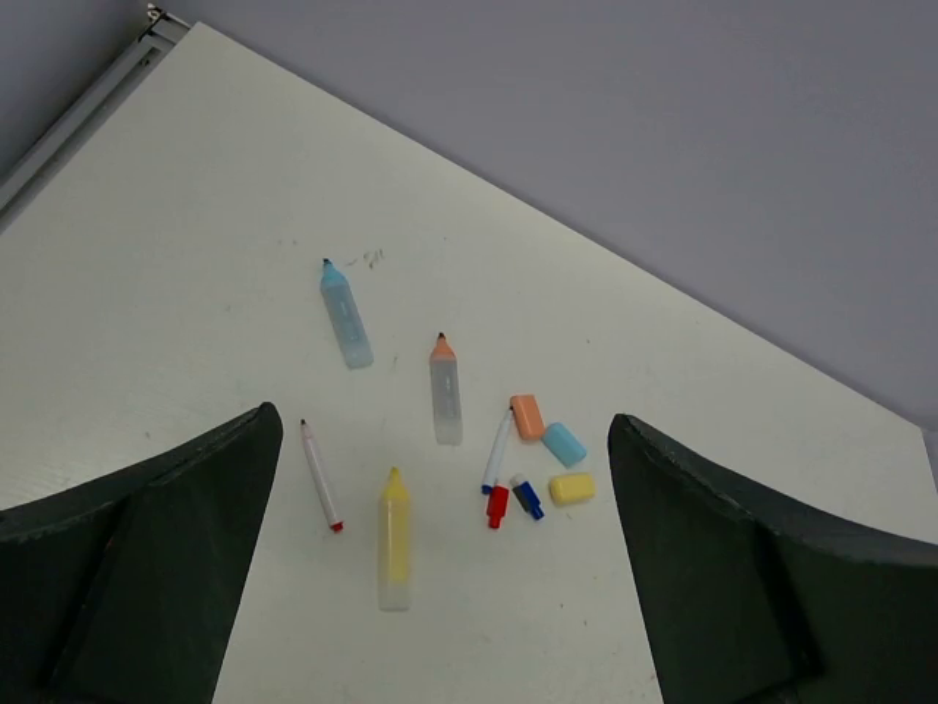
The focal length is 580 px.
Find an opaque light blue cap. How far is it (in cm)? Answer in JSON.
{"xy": [559, 439], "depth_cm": 52.9}
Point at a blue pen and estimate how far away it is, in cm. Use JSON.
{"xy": [337, 294], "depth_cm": 50.0}
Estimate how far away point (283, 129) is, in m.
0.557
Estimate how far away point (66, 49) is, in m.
0.477
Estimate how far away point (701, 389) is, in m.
0.672
